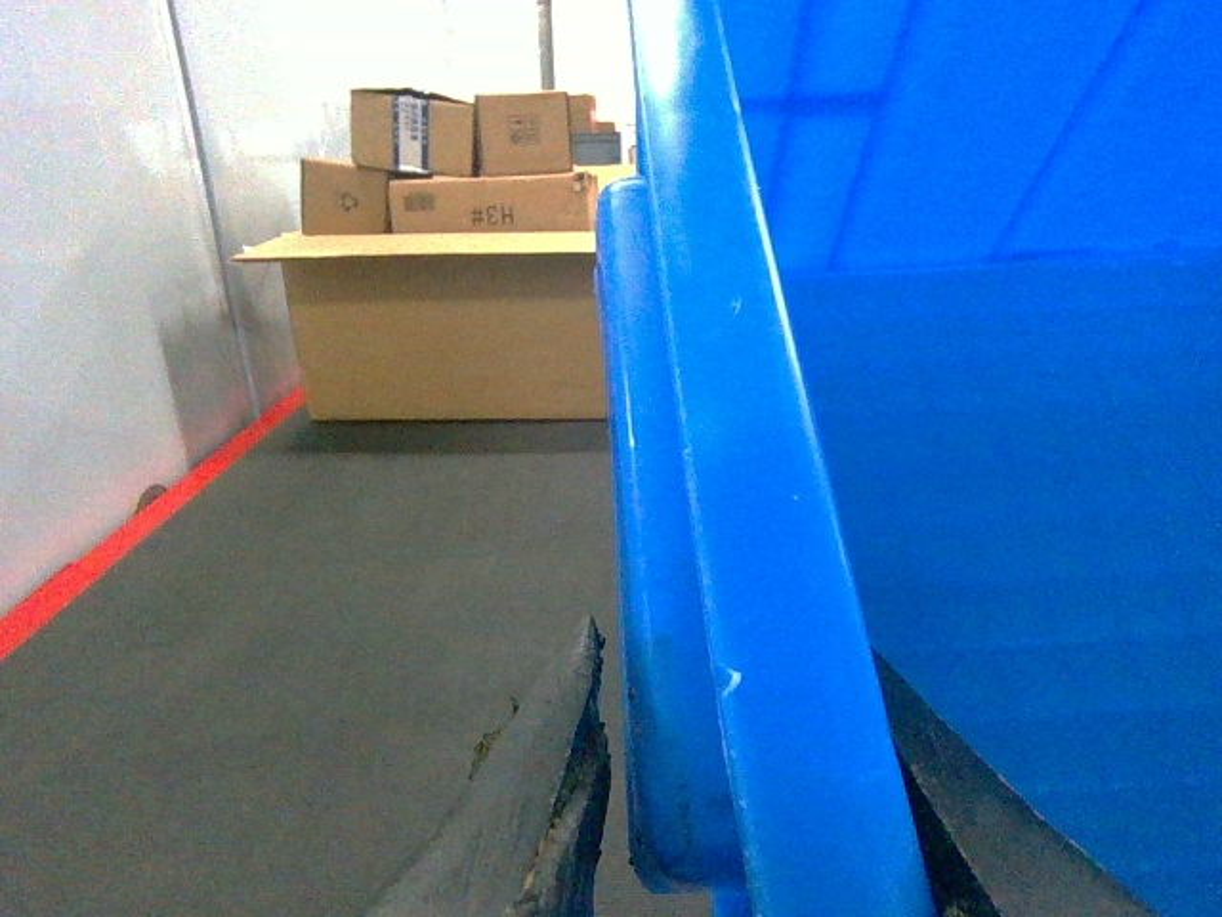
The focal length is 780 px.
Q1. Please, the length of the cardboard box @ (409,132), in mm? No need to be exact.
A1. 151 mm

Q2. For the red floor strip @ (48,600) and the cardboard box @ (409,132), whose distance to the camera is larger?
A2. the cardboard box

